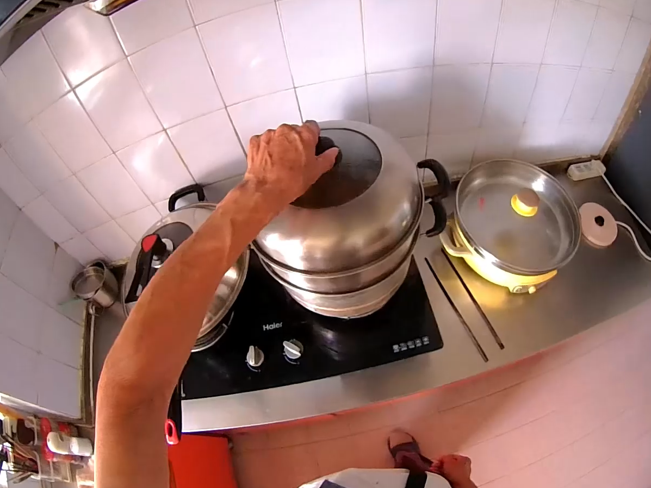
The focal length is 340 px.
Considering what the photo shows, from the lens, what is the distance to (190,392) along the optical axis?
0.652 m

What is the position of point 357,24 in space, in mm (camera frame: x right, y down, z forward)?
(47, -423, 541)

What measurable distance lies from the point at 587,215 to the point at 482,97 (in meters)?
0.526

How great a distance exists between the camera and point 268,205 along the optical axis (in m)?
0.350

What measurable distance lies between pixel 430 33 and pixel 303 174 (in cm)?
45.1

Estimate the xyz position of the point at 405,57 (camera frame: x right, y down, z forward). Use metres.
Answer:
(0.154, -0.391, 0.603)

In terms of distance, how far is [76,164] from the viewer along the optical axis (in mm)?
635

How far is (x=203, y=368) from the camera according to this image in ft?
2.167

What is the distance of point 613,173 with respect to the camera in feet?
2.875

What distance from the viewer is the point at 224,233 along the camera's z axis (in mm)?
324

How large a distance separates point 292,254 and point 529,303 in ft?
2.155

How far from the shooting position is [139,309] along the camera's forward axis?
0.894ft

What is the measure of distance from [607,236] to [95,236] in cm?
155.1

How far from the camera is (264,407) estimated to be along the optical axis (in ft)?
2.629

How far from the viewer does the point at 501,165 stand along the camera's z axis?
2.468ft

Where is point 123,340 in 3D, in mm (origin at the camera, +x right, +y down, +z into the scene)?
(-191, 86, 260)
